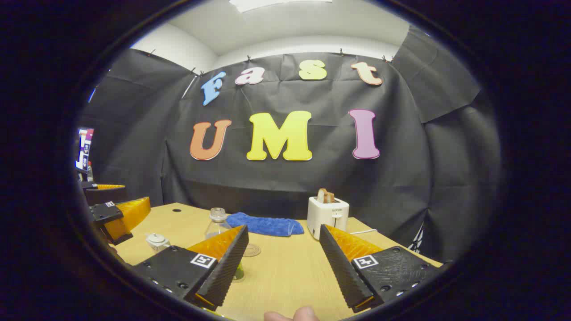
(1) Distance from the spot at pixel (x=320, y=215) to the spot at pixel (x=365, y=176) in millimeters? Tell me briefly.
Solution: About 306 mm.
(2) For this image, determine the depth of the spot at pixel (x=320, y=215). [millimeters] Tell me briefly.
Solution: Depth: 406 mm.
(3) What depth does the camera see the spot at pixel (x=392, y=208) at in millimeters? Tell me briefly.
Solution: The spot at pixel (x=392, y=208) sits about 506 mm away.
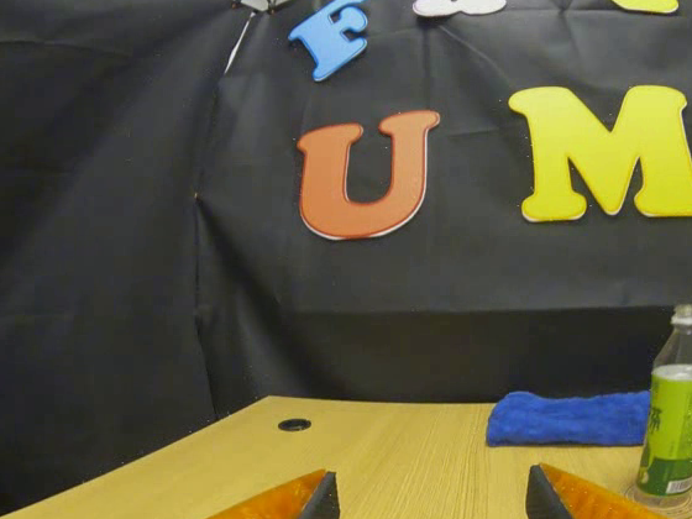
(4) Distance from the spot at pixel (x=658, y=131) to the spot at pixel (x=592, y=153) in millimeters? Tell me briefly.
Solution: About 142 mm.
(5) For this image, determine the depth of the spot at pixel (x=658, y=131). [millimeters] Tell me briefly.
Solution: Depth: 501 mm.
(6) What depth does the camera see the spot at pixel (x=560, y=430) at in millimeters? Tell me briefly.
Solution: The spot at pixel (x=560, y=430) sits about 398 mm away.
